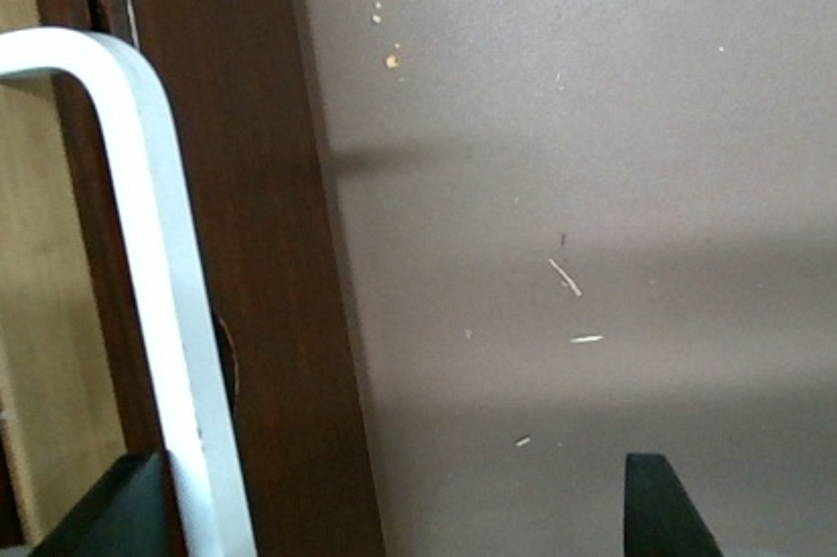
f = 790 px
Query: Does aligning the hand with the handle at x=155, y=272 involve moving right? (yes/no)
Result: no
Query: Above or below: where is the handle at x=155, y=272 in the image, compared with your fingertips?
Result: above
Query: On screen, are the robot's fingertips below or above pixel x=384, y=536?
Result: above
